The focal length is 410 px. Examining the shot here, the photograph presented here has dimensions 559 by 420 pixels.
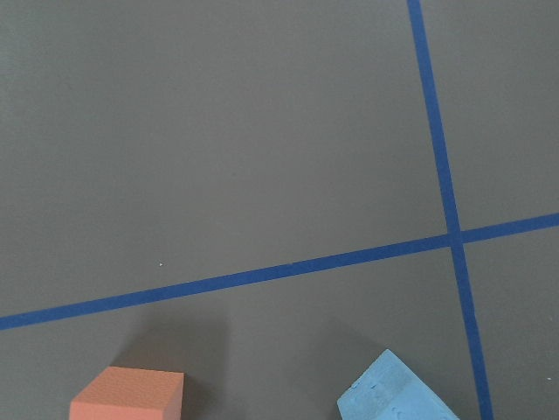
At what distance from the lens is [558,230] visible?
0.323 metres

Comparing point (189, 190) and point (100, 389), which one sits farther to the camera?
point (189, 190)

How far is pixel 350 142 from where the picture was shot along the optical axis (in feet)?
1.053

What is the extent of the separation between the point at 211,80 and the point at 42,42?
13.7 centimetres

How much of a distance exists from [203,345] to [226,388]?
39 mm

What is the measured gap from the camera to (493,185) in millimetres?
322

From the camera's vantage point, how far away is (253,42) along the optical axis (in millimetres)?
320

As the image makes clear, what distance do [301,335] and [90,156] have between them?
219 millimetres

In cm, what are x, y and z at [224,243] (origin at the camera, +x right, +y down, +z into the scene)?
(-4.4, 2.5, 32.1)

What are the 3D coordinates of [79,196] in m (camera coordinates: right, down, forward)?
(-0.157, -0.012, 0.319)

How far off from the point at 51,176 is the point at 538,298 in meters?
0.399

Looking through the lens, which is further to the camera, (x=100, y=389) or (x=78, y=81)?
(x=78, y=81)

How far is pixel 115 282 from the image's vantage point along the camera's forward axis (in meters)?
0.320

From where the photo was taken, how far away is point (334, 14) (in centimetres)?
32.0

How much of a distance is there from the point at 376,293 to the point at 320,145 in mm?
125

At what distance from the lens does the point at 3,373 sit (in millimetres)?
319

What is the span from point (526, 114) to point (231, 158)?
0.777ft

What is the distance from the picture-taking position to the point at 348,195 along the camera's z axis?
1.054ft

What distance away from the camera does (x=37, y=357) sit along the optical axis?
319mm

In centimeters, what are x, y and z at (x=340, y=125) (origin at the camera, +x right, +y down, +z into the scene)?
(4.8, -6.8, 32.1)

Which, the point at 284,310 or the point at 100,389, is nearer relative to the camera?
the point at 100,389
